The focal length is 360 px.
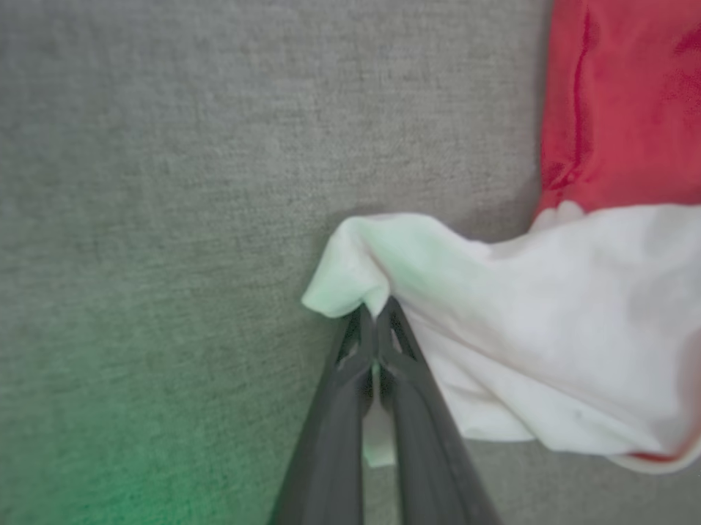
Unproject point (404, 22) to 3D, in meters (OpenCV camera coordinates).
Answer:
(0.013, -0.060, 0.086)

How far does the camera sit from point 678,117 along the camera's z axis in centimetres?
11.1

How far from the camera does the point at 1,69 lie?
7.5cm

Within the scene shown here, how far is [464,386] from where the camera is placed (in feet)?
0.308

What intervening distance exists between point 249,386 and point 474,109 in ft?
0.286

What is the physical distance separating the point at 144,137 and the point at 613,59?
135 mm

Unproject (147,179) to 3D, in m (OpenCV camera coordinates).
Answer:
(-0.043, -0.018, 0.077)

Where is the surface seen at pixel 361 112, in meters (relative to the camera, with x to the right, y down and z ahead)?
(0.002, -0.036, 0.084)

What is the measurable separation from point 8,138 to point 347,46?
7.5 centimetres

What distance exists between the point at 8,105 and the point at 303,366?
0.083m

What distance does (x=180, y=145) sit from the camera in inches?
3.08

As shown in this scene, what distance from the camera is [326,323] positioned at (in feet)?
0.278

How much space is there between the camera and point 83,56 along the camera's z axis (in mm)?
77

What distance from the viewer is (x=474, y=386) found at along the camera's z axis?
9.4 cm

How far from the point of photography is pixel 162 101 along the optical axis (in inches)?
3.08

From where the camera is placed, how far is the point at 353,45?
0.084 metres

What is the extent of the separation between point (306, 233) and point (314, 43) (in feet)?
0.150

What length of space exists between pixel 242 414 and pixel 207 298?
2.6 centimetres
